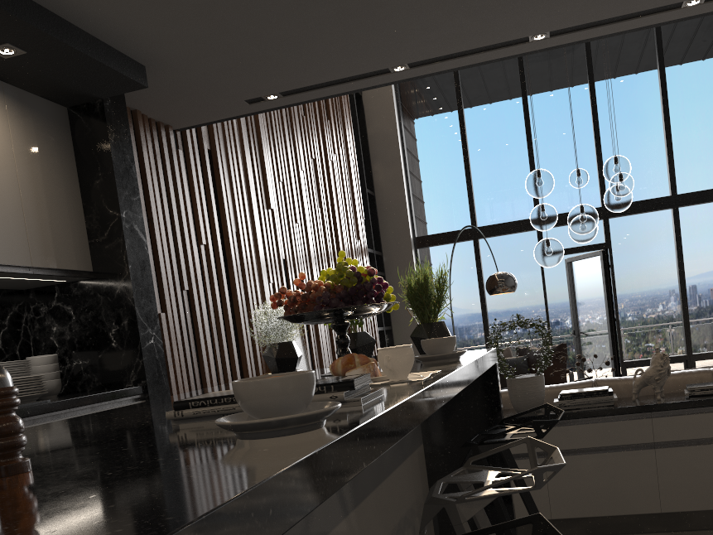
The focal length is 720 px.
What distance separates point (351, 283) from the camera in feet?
7.05

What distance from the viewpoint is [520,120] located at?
10099mm

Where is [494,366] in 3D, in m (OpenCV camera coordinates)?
(0.48, 0.34, 2.50)

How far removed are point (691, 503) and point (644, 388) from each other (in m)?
0.73

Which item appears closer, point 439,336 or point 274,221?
point 439,336

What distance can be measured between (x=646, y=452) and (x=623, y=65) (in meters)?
7.28

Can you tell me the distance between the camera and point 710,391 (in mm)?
3737

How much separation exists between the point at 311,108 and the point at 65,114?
389 centimetres

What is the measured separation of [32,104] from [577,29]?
2668 millimetres

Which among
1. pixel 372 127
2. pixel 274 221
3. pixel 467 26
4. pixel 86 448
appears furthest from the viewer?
pixel 372 127

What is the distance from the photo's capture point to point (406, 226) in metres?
10.2

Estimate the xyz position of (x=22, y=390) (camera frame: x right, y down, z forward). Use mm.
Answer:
(-1467, 540, 3191)

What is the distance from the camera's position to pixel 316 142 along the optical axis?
24.3ft

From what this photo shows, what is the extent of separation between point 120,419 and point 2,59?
2.27 metres

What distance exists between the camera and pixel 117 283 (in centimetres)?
366

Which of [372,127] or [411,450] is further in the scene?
[372,127]

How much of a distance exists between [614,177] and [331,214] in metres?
2.93

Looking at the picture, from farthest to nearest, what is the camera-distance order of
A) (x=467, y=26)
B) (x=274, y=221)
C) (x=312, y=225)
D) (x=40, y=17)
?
1. (x=312, y=225)
2. (x=274, y=221)
3. (x=467, y=26)
4. (x=40, y=17)

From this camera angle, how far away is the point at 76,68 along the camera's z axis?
334 cm

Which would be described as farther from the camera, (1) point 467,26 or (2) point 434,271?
(2) point 434,271

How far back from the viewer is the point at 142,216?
12.7ft

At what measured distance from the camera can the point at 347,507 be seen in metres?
1.64

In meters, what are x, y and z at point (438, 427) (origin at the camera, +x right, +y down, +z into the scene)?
(0.29, 0.57, 2.54)
